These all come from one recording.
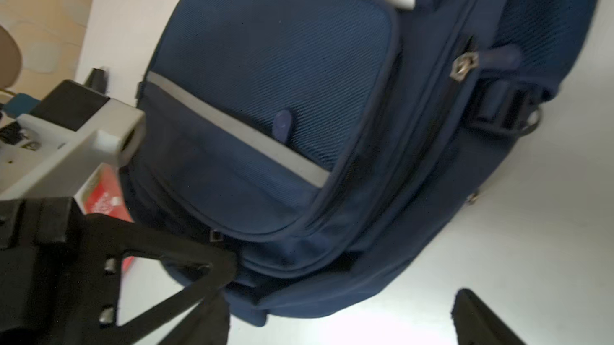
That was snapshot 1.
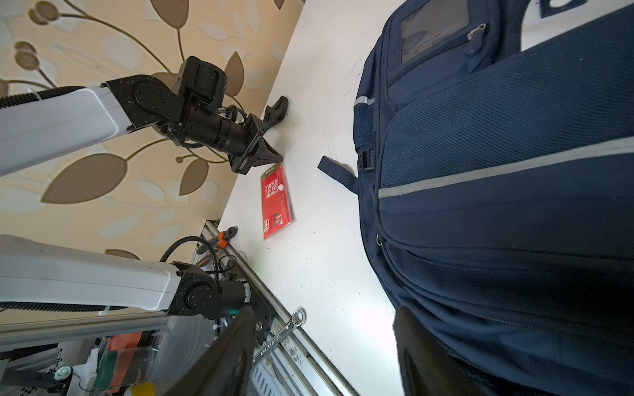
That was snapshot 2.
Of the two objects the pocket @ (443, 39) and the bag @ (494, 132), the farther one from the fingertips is the pocket.
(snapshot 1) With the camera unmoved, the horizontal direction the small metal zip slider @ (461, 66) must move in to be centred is left.
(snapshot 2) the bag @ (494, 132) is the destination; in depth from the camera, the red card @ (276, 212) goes closer
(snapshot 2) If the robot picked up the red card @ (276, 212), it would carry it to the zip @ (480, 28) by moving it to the right in the frame.
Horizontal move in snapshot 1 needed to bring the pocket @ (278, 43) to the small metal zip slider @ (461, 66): right.
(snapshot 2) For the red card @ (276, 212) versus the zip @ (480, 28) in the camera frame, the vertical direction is down.
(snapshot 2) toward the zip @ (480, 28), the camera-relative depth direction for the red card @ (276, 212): closer
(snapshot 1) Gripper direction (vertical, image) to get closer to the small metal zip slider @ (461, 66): up.
